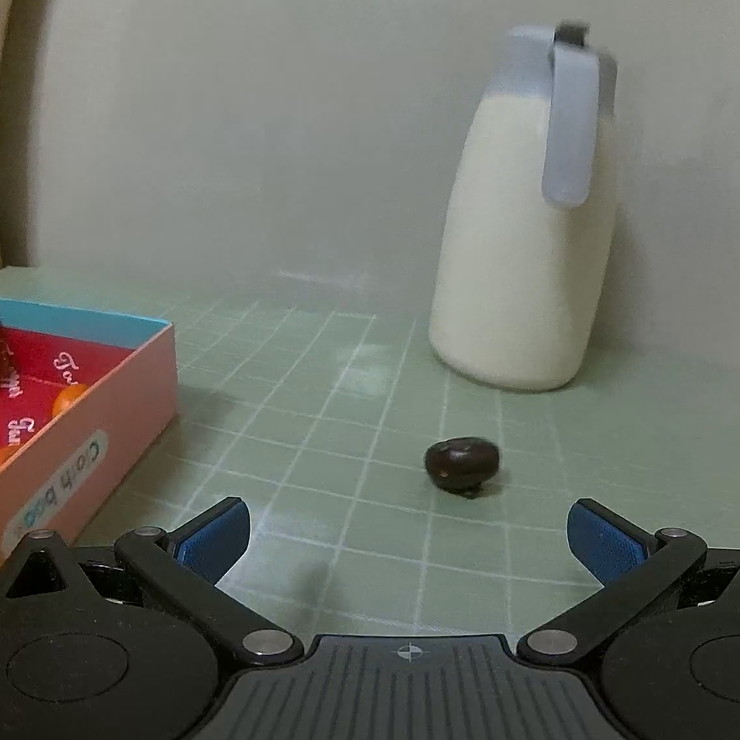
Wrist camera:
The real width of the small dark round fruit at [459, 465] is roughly 3.6 centimetres.
